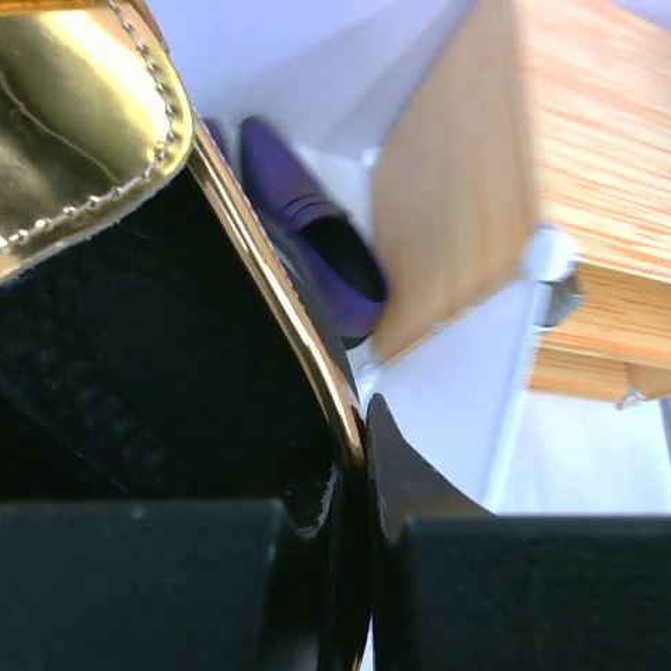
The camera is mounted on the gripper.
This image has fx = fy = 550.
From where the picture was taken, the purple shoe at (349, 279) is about 593 millimeters away.
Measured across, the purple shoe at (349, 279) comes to 65 millimeters.
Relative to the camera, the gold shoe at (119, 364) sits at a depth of 133 millimeters.
